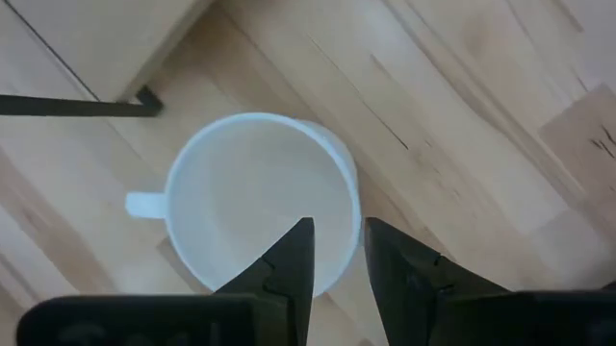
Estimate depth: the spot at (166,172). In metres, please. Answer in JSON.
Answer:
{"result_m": 0.239}
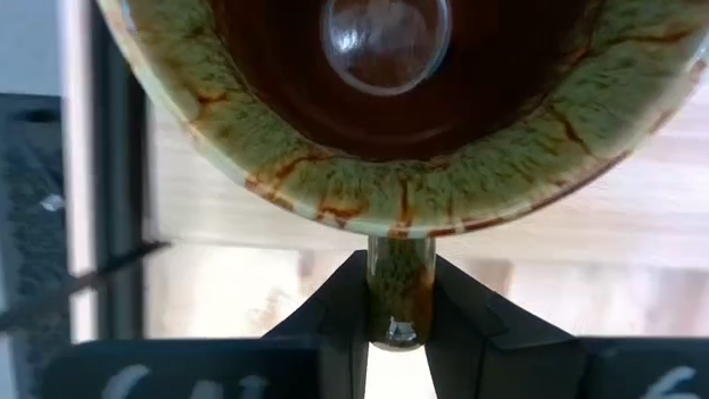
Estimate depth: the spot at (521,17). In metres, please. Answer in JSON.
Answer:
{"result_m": 0.097}
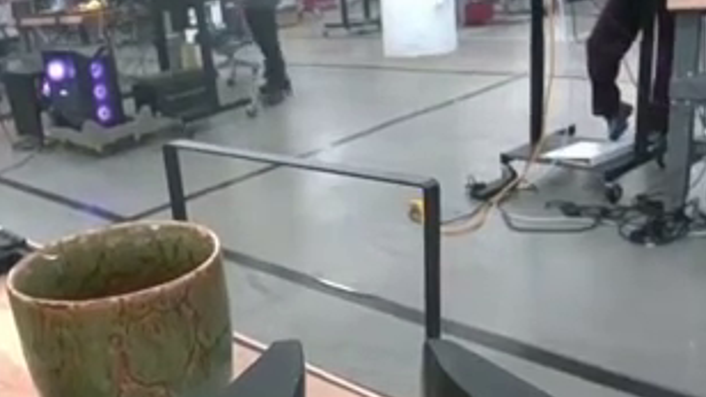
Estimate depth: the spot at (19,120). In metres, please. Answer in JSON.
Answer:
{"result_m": 4.863}
